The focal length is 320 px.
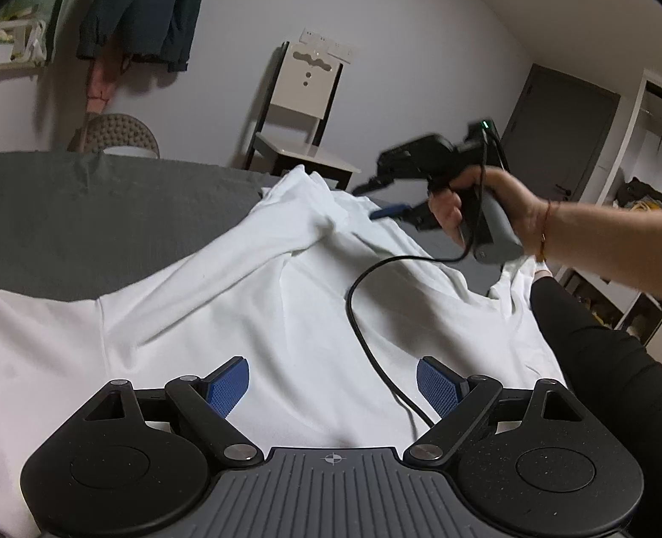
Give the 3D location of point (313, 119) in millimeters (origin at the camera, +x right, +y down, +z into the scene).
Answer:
(-93, -816, 1629)

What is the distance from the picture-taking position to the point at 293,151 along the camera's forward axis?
1.246 meters

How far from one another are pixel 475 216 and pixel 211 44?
1.530 m

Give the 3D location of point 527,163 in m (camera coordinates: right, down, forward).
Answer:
(1.602, -0.889, 2.185)

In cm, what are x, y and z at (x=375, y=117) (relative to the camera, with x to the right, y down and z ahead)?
(26.9, -93.3, 181.3)

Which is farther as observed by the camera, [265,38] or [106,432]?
[265,38]

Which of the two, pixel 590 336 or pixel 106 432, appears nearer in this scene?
pixel 106 432

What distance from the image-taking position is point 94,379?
0.136m

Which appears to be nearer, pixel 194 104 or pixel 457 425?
pixel 457 425

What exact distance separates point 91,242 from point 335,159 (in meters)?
1.408

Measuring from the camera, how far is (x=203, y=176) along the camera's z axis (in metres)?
0.402

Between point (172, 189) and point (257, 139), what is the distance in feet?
3.849

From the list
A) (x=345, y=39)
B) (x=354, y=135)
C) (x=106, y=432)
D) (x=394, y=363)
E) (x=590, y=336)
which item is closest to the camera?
(x=106, y=432)

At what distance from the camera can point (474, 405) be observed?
7.9cm

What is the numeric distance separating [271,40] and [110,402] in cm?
171.1

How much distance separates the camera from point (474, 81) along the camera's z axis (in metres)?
1.937

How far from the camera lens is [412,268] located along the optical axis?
385 mm

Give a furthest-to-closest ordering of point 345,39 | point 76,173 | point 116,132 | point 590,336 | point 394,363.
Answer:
point 345,39 → point 116,132 → point 590,336 → point 76,173 → point 394,363

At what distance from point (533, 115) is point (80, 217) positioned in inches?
116.31

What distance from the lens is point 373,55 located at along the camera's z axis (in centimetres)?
156.0

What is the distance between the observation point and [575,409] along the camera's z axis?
6.5 cm

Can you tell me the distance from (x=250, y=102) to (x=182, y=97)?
0.349 m

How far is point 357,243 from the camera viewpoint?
0.381 m
